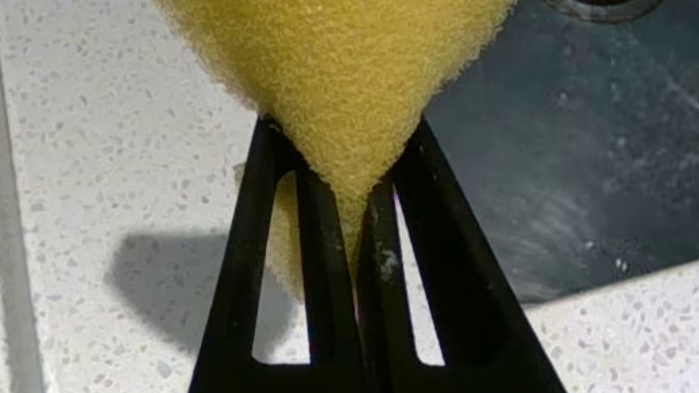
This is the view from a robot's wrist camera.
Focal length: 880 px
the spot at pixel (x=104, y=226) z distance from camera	0.34 metres
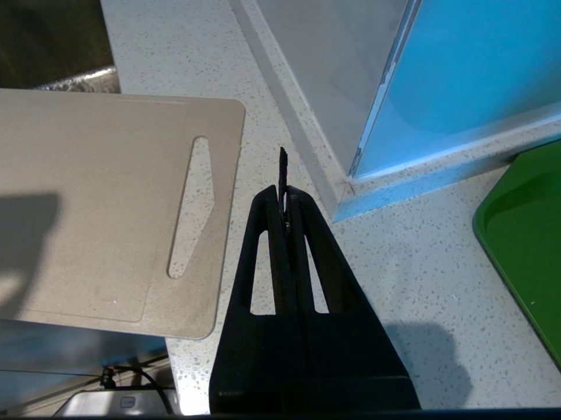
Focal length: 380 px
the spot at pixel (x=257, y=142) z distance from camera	0.40 metres
